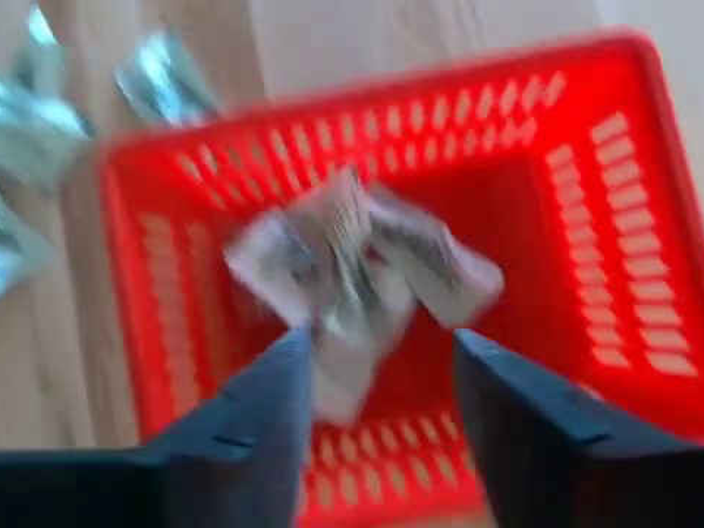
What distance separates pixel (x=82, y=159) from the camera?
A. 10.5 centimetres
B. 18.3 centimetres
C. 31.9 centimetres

B.

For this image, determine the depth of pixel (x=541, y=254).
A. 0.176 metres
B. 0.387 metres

A.

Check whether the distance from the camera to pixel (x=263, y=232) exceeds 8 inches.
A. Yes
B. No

B.

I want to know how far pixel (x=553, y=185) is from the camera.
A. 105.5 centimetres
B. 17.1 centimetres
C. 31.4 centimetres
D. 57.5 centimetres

B.

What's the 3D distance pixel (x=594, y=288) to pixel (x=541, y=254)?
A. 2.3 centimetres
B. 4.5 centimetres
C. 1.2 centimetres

A.

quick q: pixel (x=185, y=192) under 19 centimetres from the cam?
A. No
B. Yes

B.

